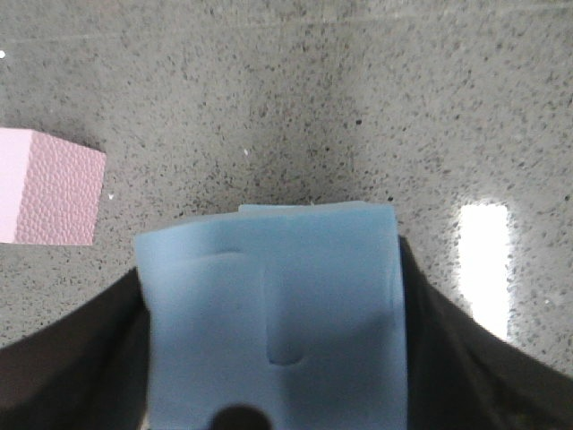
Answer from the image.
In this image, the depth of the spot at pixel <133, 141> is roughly 28.1 cm.
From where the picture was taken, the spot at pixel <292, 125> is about 25.7 cm away.
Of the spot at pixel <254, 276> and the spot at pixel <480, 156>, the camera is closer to the spot at pixel <254, 276>.
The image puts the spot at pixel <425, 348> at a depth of 9.4 cm.
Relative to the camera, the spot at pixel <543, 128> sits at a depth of 22.5 cm.
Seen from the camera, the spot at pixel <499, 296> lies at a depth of 21.9 cm.
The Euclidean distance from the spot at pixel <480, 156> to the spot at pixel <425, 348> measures 16.2 cm.
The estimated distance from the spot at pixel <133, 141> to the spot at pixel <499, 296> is 22.8 cm.
